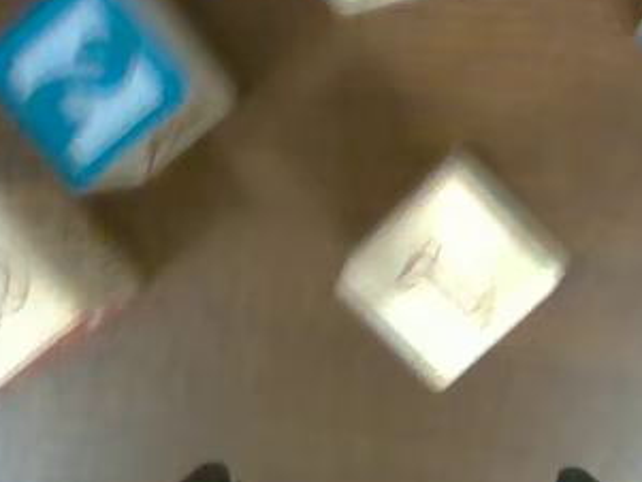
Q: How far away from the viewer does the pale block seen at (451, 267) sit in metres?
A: Roughly 0.126m.
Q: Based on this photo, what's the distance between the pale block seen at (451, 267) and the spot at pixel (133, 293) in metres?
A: Roughly 0.077m.
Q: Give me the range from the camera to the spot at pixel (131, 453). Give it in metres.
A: Roughly 0.178m.
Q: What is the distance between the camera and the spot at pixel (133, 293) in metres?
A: Roughly 0.164m.
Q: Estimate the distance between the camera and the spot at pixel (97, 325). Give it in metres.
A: Roughly 0.170m.
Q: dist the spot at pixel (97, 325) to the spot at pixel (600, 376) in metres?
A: Roughly 0.119m.
